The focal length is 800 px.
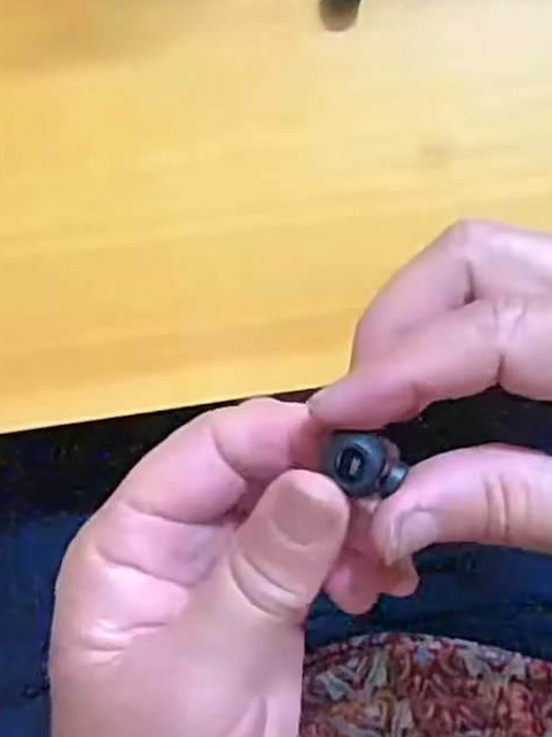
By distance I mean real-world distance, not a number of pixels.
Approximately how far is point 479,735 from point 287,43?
0.927 feet

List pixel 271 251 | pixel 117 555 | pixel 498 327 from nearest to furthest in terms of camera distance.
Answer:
pixel 498 327 → pixel 117 555 → pixel 271 251

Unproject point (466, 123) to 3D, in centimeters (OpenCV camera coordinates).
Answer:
(7.5, -9.5, 31.1)

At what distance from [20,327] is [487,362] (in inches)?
10.68

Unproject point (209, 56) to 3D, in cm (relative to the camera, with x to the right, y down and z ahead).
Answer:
(-2.5, -12.1, 32.4)

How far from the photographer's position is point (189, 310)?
0.368 metres

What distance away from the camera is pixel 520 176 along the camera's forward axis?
310mm

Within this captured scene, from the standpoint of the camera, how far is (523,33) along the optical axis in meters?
0.311

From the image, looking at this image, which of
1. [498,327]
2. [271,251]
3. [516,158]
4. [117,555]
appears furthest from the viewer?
[271,251]

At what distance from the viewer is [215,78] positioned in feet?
1.068

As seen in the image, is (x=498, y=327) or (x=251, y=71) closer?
(x=498, y=327)

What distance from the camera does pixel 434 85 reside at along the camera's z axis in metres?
0.311

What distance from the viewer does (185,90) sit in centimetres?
32.9

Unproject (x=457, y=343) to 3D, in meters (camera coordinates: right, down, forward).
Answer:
(0.037, -0.005, 0.161)

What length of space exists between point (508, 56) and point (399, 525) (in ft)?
0.727

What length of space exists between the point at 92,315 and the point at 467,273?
235 millimetres

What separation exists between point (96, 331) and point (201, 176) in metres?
0.091

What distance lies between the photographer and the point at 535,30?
1.023 ft

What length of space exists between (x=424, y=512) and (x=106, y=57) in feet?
0.782

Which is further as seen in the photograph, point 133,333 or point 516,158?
point 133,333

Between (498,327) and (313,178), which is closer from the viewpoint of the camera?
(498,327)

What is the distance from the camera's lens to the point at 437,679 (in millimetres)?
346

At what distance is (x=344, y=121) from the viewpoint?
315mm
